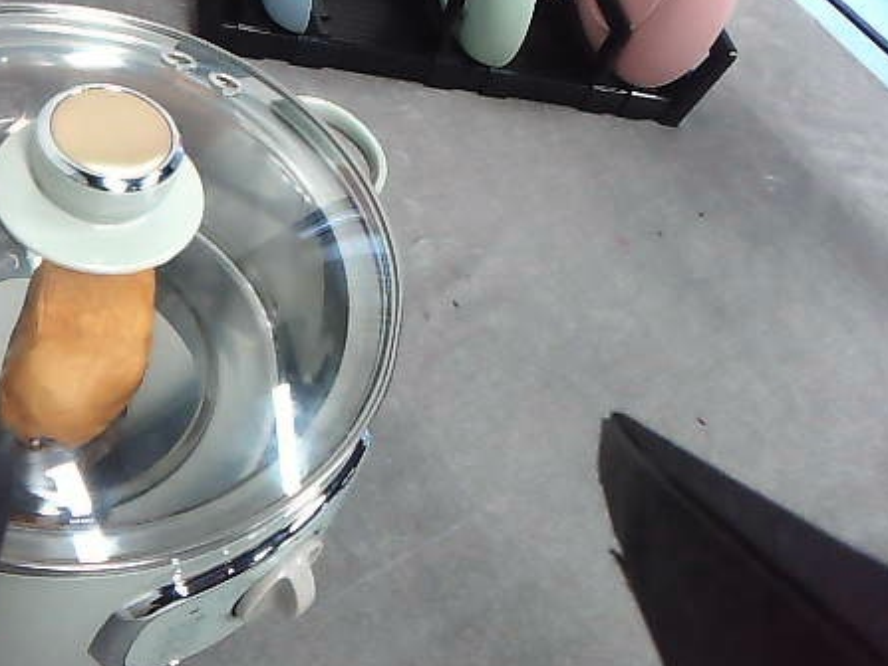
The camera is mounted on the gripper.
Question: Tool tip moves 300 millimetres along its heading. Still short of the orange-brown potato located at (x=78, y=354) afterwards? True or false?
Answer: false

Question: Align with the orange-brown potato located at (x=78, y=354): left or right?
Answer: left

